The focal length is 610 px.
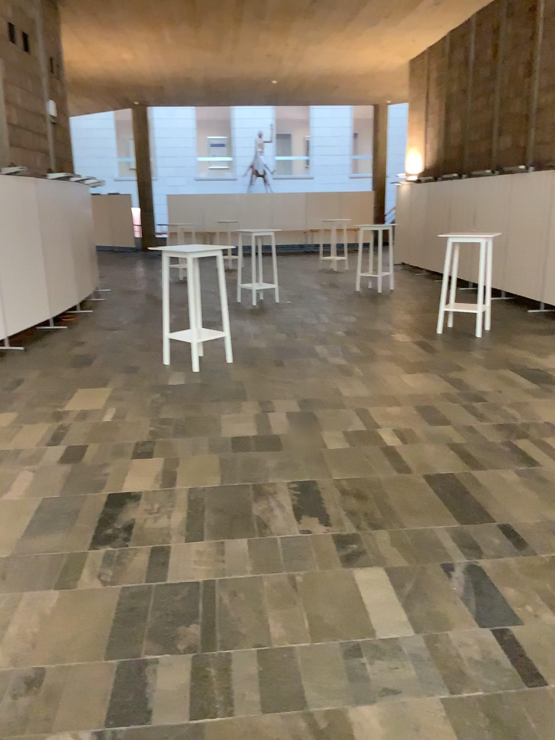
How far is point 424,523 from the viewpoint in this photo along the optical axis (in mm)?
3098

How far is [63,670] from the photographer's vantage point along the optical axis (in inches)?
85.0

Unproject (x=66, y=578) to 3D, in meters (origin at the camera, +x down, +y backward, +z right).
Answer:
(0.94, -2.68, -0.92)

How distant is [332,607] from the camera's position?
2.47m

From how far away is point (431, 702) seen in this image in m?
1.99

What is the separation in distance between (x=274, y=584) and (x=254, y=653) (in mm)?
419

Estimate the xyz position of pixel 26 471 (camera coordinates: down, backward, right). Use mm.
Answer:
(669, -3762, -1531)

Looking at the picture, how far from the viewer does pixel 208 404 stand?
493 centimetres

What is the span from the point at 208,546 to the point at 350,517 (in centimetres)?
75

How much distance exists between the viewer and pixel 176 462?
3.89 m

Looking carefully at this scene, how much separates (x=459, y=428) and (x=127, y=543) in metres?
2.51

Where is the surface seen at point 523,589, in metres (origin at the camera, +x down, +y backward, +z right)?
(0.95, -2.57, 1.03)

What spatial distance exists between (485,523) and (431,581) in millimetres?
615

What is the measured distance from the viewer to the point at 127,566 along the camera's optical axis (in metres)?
2.76

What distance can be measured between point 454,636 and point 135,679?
1162mm

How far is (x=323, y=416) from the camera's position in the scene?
4652 mm

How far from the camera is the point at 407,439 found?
4191 millimetres

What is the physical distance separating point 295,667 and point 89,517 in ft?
4.90
